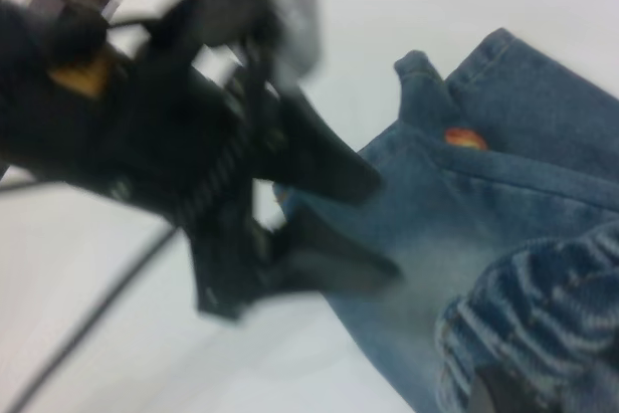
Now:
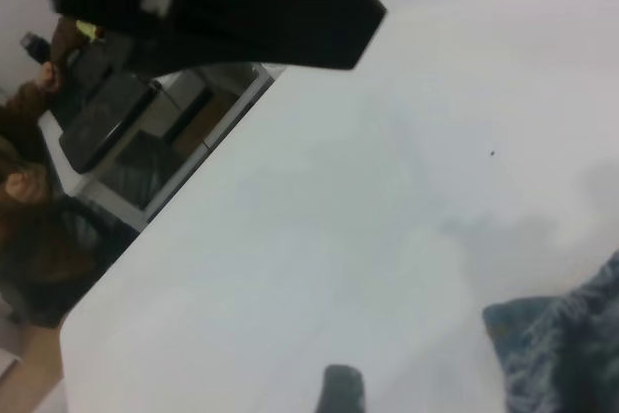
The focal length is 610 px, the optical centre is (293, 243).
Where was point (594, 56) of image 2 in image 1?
out of view
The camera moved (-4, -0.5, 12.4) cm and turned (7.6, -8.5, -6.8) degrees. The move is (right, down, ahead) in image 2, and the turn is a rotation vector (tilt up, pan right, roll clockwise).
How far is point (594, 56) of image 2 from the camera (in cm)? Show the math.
Match in image 1: out of view, so can't triangulate
Depth by eye ≈ 44.1 cm
